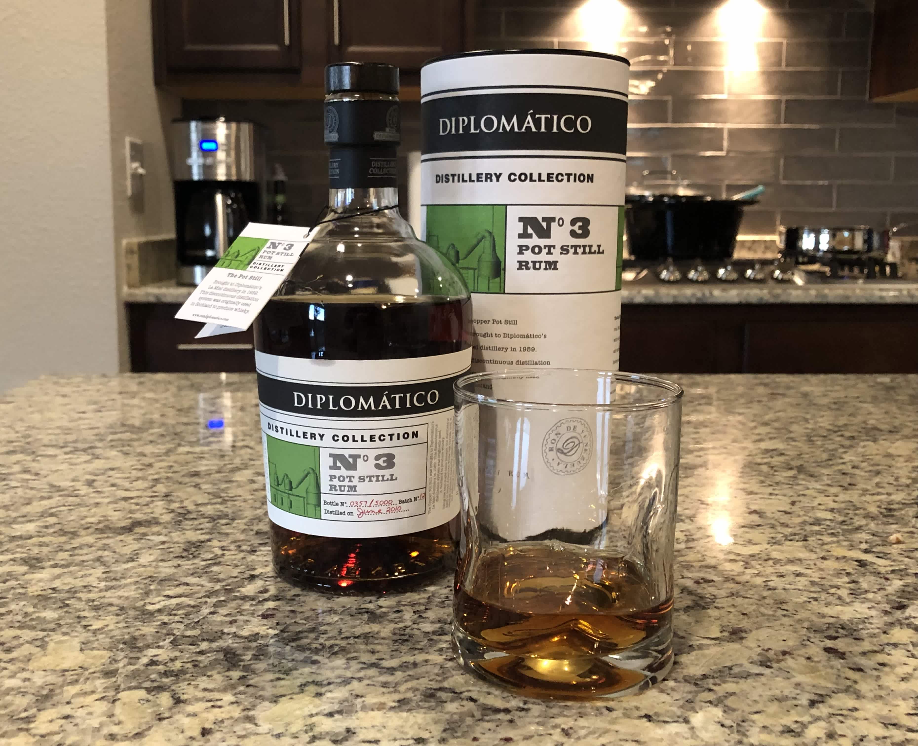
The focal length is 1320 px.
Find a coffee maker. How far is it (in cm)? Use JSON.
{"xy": [214, 189], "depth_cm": 270.3}
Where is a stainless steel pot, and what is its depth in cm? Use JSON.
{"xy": [832, 241], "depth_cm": 283.9}
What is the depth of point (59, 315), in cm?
255.3
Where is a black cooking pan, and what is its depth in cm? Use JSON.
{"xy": [682, 221], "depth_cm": 276.8}
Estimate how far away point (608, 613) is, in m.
1.052
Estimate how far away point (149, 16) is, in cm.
275.4
